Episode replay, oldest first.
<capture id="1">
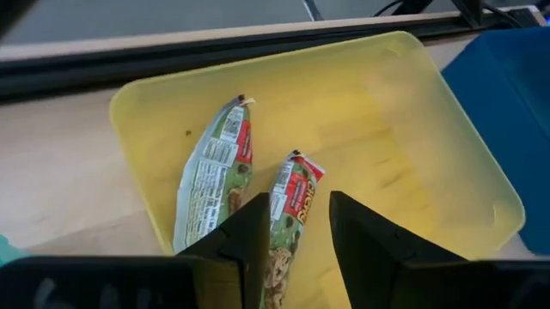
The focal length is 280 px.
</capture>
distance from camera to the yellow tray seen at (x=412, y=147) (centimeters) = 29
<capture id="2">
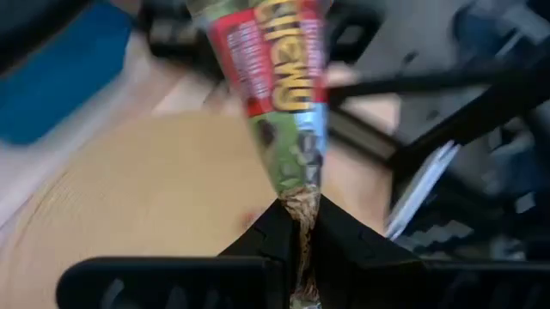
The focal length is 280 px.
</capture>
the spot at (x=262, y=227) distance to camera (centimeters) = 7
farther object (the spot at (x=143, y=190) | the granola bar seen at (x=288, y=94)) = spot at (x=143, y=190)
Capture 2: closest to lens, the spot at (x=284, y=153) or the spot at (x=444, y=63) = spot at (x=284, y=153)
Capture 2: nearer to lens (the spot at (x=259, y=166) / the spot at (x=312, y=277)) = spot at (x=312, y=277)
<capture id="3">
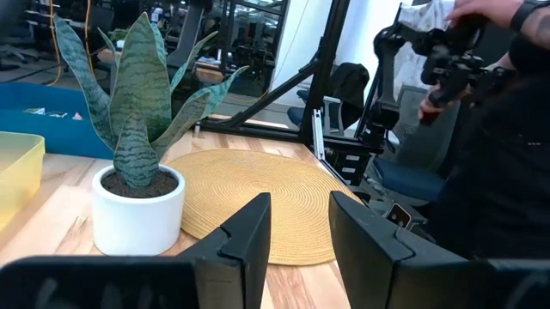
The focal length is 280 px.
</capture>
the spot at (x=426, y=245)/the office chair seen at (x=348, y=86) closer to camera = spot at (x=426, y=245)
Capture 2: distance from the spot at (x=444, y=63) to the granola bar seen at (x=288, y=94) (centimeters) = 307
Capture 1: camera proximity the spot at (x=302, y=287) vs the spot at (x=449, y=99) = spot at (x=302, y=287)
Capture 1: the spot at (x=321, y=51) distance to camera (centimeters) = 22
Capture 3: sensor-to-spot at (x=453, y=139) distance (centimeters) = 209
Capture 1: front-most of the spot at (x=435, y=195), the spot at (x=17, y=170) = spot at (x=17, y=170)
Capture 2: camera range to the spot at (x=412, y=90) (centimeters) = 34
